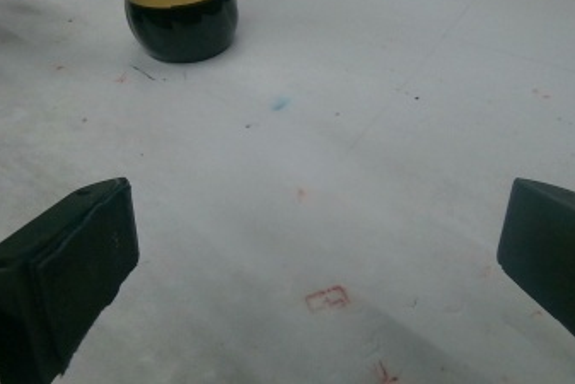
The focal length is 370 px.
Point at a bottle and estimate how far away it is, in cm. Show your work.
Location: (181, 29)
Edges: (127, 18), (238, 18)
Span in the image = 238 − 127 = 111 px
Actual span ≈ 6.4 cm
Distance = focal length × actual span / span in the image = 370 × 6.4 / 111 = 21.3 cm
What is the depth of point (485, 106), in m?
0.195
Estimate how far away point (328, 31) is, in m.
0.248
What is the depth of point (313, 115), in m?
0.191
